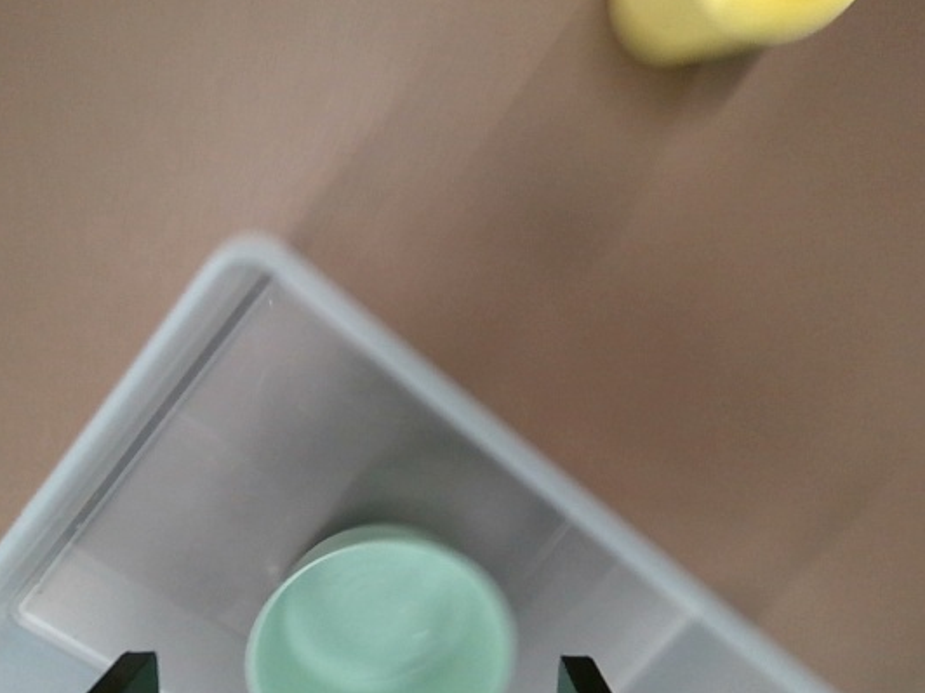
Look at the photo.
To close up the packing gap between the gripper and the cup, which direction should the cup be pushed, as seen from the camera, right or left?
Left.

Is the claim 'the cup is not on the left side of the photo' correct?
Yes.

